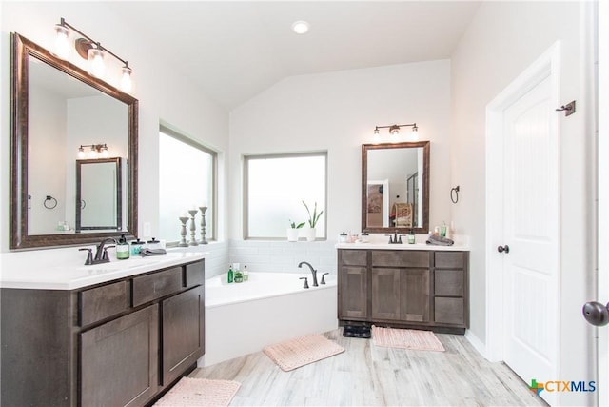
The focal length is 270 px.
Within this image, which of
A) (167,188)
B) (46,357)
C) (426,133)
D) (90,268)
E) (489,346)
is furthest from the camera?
(426,133)

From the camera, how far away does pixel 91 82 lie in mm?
1831

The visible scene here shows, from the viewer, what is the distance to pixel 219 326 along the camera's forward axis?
2281 millimetres

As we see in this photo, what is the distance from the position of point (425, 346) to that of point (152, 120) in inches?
127

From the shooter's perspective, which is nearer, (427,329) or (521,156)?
(521,156)

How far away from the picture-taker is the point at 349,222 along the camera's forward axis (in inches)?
138

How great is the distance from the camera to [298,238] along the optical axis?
362cm

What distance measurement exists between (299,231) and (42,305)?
2636 millimetres

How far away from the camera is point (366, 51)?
314 cm

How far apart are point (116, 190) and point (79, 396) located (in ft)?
4.36

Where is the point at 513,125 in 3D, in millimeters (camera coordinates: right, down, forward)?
(1654, -618, 2143)

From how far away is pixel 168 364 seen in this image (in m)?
1.78

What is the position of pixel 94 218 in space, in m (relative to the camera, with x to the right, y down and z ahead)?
(-1.45, 0.11, 1.87)

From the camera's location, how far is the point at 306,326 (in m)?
2.78

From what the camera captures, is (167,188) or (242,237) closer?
(167,188)

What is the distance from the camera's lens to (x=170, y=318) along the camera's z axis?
5.91 feet

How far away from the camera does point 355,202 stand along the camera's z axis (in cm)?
349

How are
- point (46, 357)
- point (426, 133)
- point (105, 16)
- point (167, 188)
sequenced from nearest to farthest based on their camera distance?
point (46, 357) → point (105, 16) → point (167, 188) → point (426, 133)

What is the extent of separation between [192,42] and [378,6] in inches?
67.8

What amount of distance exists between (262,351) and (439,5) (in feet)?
11.5

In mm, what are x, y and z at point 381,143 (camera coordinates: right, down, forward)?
(972, -761, 3432)

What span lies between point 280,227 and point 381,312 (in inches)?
66.7
